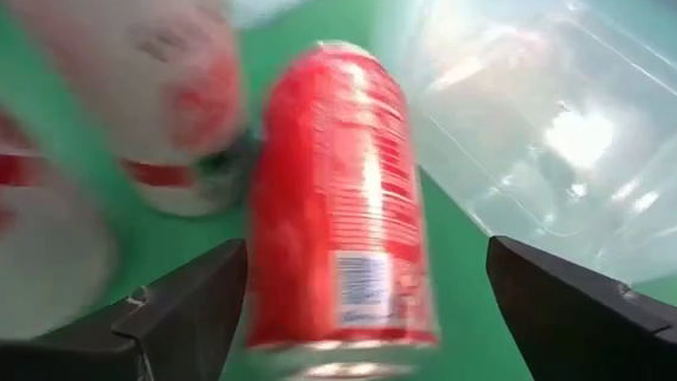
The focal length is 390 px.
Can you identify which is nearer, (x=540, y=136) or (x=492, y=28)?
(x=540, y=136)

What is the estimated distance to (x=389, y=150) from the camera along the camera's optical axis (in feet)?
0.407

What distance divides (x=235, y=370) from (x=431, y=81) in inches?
7.33

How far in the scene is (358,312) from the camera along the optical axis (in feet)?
0.316

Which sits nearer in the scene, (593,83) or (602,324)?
(602,324)

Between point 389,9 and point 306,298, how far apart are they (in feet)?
0.745

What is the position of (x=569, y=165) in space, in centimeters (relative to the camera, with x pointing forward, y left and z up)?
(21.5, -12.8, 1.4)

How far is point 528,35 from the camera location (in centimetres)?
26.7

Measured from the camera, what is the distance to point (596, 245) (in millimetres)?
192

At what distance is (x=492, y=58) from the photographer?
0.251 meters

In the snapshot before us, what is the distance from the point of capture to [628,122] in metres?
0.237

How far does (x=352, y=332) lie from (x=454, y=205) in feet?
0.385

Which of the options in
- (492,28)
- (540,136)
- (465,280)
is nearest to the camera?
(465,280)

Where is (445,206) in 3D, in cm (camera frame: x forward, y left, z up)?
(19.4, -5.3, -0.8)

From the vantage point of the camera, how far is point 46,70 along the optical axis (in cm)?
20.9

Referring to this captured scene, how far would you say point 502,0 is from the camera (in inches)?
11.16

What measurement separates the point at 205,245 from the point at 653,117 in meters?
0.273

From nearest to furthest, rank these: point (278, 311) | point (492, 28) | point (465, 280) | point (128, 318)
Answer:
point (128, 318), point (278, 311), point (465, 280), point (492, 28)

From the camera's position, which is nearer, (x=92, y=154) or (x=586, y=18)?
(x=92, y=154)

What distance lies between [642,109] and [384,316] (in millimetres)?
246

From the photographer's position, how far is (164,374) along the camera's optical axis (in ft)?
0.214

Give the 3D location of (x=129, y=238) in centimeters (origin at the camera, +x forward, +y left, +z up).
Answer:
(16.9, 9.1, -2.1)

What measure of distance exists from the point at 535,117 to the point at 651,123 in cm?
7.6
